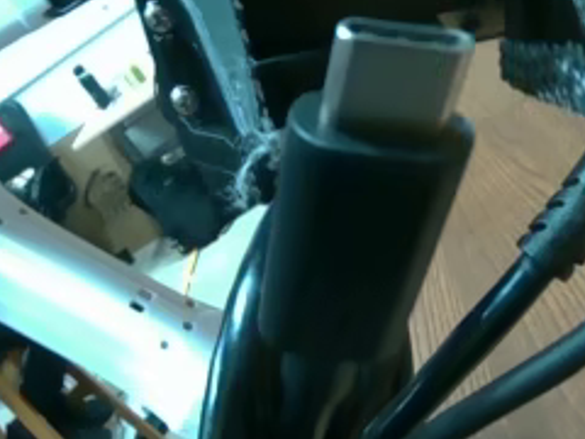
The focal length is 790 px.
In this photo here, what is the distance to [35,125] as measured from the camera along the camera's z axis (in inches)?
145.40

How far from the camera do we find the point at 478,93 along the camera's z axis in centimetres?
96.9

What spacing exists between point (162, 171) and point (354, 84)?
11.745 ft

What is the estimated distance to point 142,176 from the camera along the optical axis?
3599 mm

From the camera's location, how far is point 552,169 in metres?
0.777

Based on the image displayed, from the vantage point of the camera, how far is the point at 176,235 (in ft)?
11.994

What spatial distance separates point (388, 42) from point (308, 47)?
12.7 cm

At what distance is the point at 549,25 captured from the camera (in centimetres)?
16.6

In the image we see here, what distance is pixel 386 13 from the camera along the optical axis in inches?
7.60

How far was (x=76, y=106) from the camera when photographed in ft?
12.167

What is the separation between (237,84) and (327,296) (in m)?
0.073

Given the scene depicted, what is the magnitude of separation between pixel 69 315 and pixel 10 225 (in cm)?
6.1

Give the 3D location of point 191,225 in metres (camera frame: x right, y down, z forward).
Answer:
(-0.465, 0.030, 3.628)

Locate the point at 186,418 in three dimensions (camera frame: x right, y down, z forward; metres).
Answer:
(-0.057, 0.106, 0.419)

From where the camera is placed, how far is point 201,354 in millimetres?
417

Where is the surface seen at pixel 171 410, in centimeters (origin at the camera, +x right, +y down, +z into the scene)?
(-6.5, 10.4, 42.5)

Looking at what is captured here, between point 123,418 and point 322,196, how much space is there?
2.534 meters
